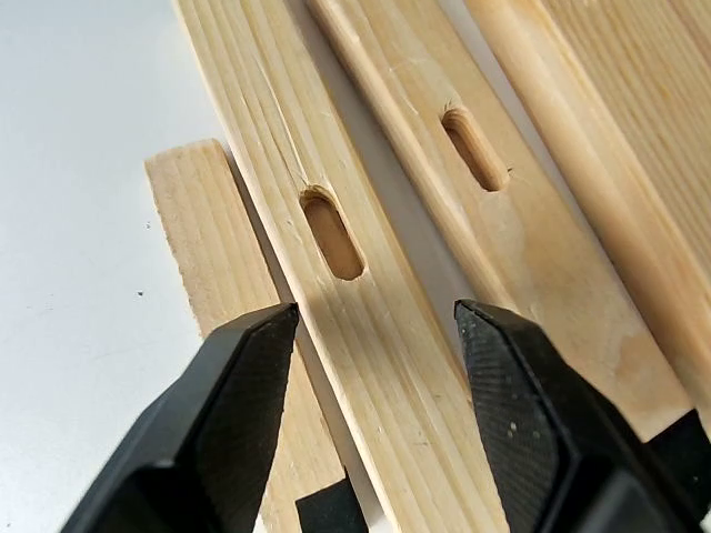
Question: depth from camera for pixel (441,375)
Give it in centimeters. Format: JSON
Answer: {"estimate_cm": 10.1}

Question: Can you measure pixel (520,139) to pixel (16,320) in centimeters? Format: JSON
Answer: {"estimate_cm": 18.0}

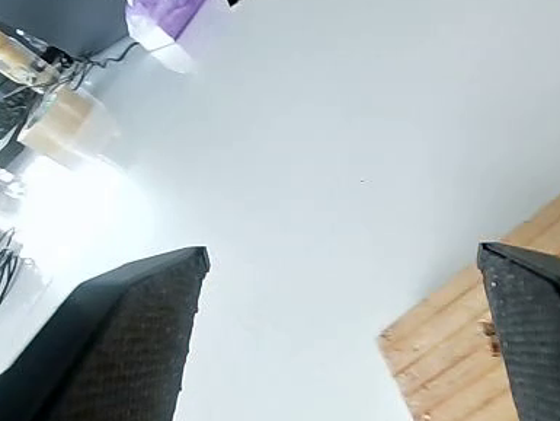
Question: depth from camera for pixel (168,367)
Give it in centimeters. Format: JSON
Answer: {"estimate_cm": 8.4}

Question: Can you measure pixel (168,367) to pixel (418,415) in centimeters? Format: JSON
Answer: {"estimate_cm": 9.4}

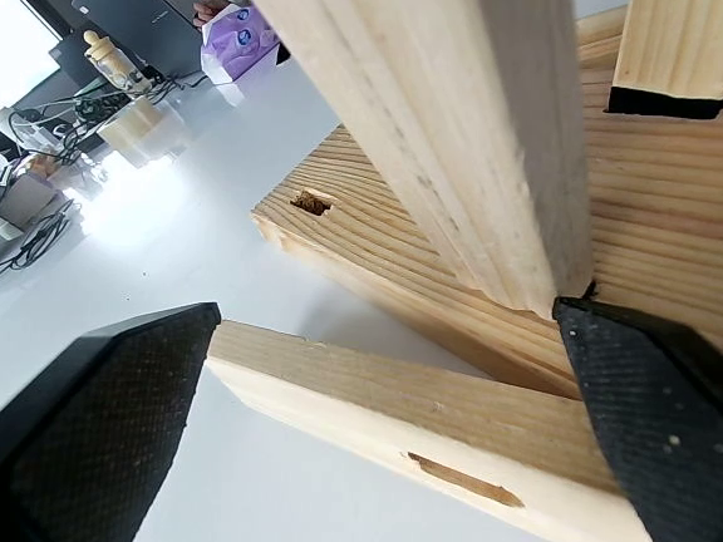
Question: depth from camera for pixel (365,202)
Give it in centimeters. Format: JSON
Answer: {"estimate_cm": 19.4}

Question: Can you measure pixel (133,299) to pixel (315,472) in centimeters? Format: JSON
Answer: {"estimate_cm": 23.4}

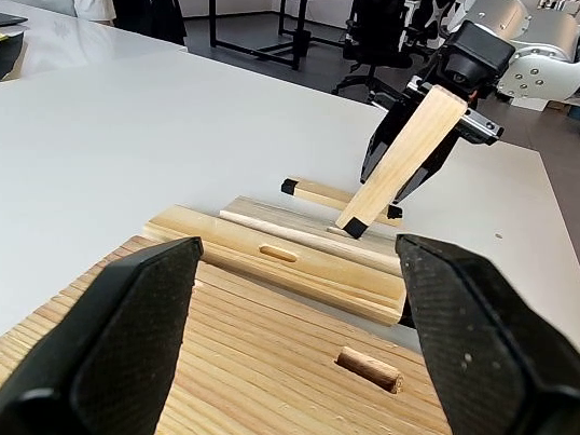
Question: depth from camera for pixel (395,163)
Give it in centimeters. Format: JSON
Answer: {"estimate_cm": 23.2}

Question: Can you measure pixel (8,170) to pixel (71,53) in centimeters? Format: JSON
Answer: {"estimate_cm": 43.5}

